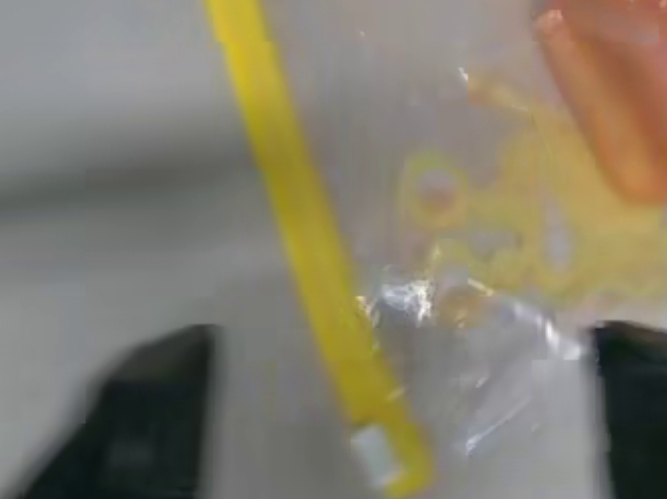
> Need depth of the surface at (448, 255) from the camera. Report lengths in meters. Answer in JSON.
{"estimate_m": 0.181}
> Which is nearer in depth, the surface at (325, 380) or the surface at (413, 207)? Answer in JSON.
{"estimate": "surface at (325, 380)"}
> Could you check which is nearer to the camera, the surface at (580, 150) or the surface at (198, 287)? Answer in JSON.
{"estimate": "surface at (198, 287)"}
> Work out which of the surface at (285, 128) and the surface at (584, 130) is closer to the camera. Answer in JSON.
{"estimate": "surface at (285, 128)"}
